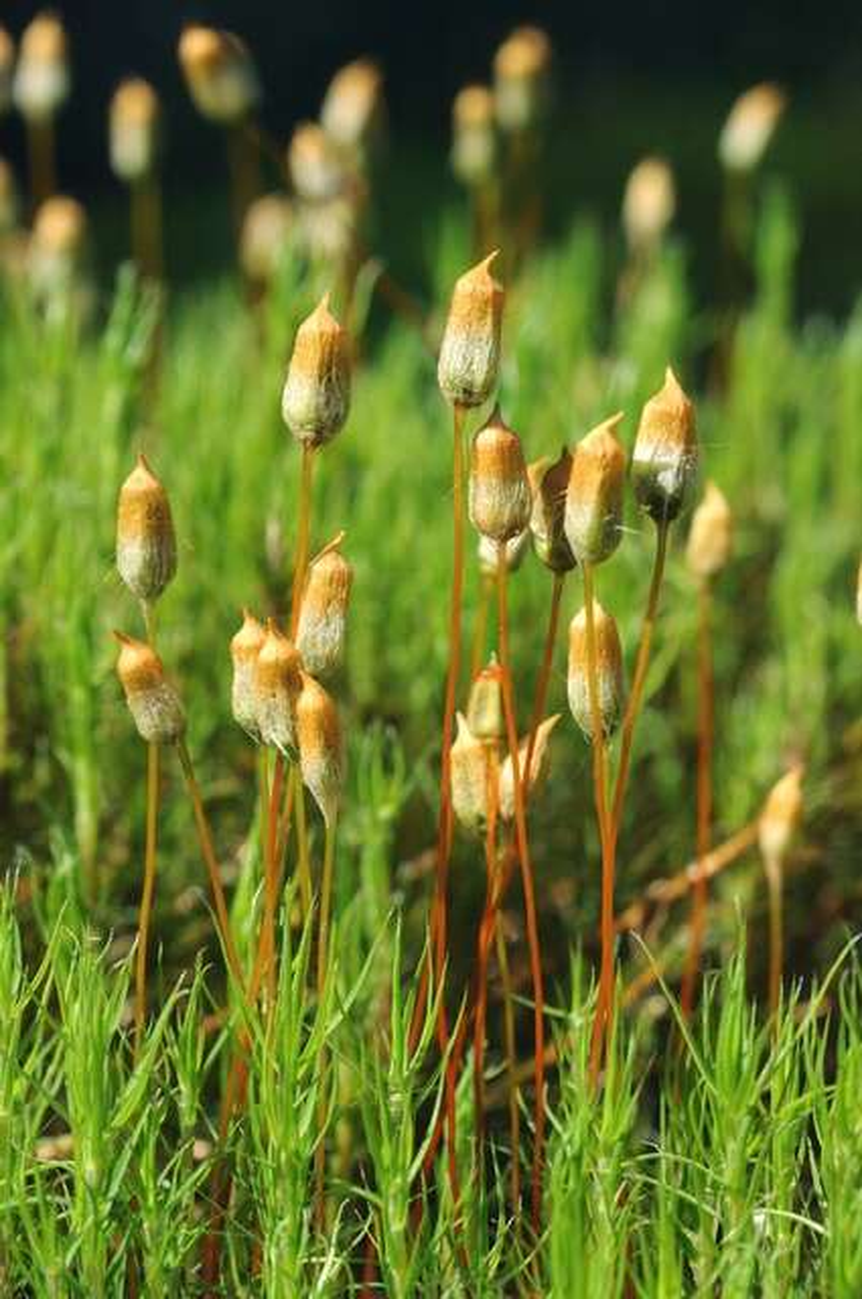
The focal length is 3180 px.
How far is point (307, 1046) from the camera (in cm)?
16.2
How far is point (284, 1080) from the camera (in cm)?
16.0
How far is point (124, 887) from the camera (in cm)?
21.7
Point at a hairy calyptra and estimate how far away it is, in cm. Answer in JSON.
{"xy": [471, 337], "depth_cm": 16.1}
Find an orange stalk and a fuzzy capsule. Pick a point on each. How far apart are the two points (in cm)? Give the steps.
Orange stalk: pixel (528, 887), depth ~ 16.4 cm
Fuzzy capsule: pixel (666, 453), depth ~ 16.3 cm
Difference in the image plane ~ 2.3 cm
Depth difference = 16.4 - 16.3 = 0.1 cm
Distance = sqrt(difference in the image plane**2 + depth difference**2) = sqrt(2.3**2 + 0.1**2) = 2.3 cm
